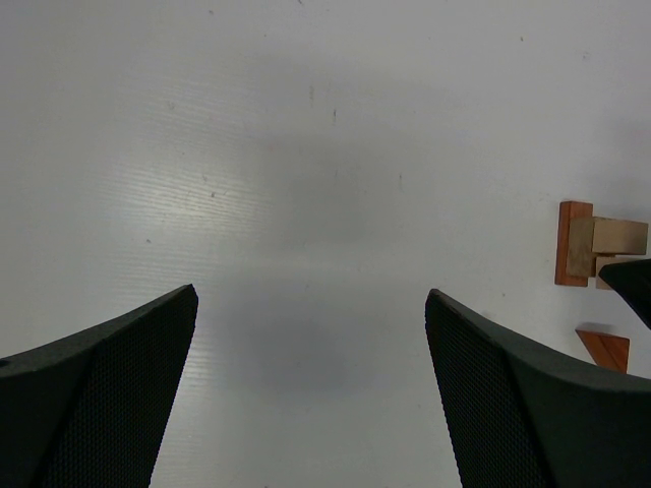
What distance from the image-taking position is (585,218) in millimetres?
396

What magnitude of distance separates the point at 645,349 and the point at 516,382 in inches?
20.15

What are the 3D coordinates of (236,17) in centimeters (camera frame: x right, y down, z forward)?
(-7.7, -20.1, 34.7)

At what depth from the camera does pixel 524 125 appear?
0.42m

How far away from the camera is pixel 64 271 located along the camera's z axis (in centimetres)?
31.6

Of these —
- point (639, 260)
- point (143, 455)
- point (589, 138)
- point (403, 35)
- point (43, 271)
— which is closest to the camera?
point (143, 455)

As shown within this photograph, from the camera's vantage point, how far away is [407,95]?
0.38m

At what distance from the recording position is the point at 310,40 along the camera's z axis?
0.36 meters

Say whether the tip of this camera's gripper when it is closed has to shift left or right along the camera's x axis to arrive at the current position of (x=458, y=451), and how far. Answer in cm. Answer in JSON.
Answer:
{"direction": "right", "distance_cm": 4.4}

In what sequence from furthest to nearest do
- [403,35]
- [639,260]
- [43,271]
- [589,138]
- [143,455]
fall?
1. [589,138]
2. [403,35]
3. [639,260]
4. [43,271]
5. [143,455]

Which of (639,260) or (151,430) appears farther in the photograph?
(639,260)

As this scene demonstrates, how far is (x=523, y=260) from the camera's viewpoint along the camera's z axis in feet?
1.36

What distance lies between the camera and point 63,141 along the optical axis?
0.32 m

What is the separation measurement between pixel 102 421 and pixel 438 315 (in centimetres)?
9.8

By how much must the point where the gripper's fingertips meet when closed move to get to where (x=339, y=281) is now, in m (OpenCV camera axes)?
(0.020, 0.014, 0.219)

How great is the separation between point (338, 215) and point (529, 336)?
0.24m

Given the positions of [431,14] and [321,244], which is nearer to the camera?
[321,244]

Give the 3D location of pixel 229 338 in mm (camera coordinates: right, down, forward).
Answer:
(-82, 80, 346)

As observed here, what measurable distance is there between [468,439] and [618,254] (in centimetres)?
36.2

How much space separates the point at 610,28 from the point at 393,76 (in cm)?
27.3

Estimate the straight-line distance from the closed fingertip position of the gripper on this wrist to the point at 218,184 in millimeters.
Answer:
224

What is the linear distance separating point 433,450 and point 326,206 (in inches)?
10.38

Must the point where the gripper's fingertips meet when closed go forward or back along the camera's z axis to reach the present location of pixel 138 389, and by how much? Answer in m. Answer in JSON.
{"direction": "back", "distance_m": 0.045}

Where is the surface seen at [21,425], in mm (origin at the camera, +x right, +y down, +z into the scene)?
(-50, 30, 65)

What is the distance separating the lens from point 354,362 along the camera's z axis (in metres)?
0.37

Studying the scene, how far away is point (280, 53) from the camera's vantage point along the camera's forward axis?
35.6cm

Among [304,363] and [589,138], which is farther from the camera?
[589,138]
